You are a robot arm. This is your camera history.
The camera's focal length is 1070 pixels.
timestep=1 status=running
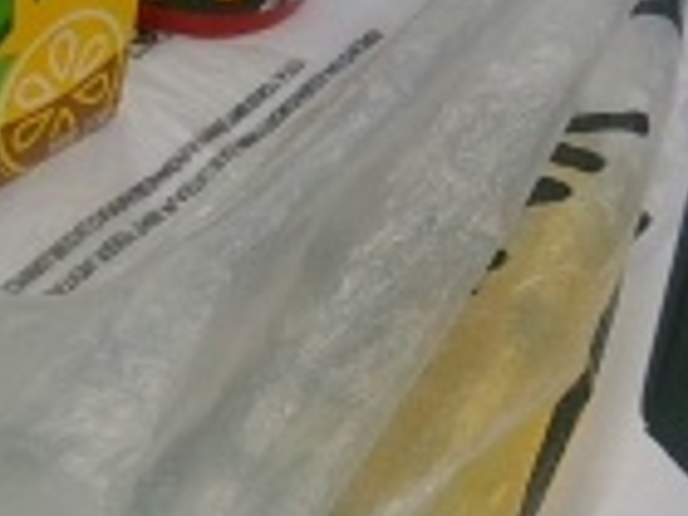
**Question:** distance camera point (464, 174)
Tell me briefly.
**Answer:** Approximately 165 millimetres.

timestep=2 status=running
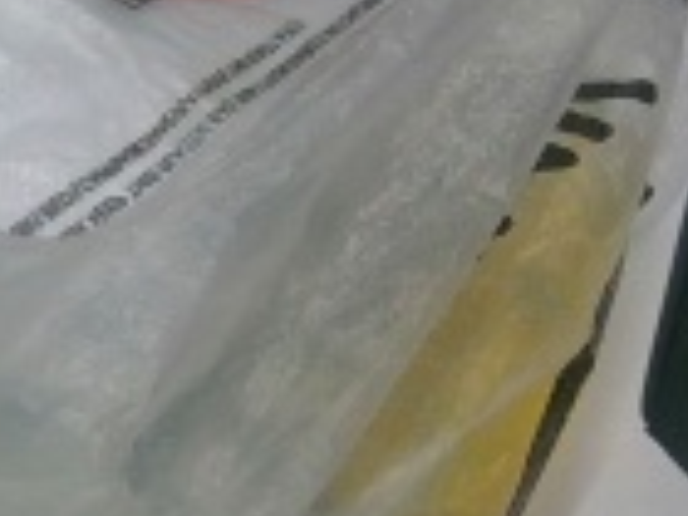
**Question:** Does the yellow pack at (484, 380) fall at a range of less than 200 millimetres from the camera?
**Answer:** yes

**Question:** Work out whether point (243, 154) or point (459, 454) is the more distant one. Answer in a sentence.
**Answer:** My answer is point (459, 454).

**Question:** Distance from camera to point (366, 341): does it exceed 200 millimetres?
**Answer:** no

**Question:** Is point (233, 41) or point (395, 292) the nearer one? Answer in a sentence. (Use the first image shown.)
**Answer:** Point (395, 292) is in front.

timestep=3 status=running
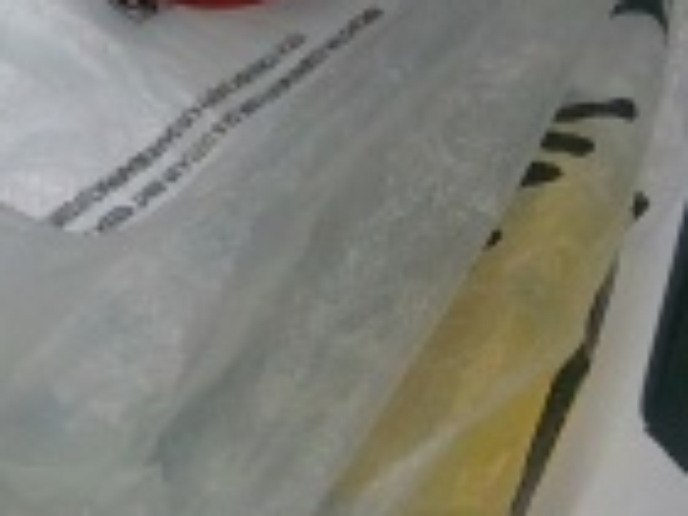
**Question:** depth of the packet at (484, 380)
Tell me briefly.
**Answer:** Somewhere near 159 millimetres.

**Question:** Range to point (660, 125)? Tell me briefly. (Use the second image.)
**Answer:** About 200 millimetres from the camera.

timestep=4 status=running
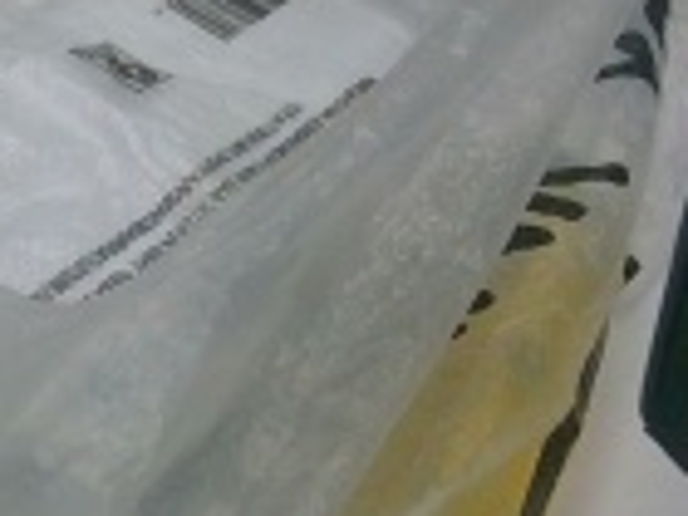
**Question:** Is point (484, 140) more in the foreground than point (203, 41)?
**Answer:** yes

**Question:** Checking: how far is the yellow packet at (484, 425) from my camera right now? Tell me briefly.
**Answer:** Roughly 164 millimetres from the viewpoint.

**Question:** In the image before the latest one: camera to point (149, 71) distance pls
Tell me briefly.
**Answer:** Estimated at 228 millimetres.

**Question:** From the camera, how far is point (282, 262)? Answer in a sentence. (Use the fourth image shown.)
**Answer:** It's about 143 millimetres away.

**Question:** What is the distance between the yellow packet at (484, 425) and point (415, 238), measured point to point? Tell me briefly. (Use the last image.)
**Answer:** 29 millimetres or so.

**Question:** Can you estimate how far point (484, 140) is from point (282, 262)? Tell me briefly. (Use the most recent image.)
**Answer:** approx 50 millimetres

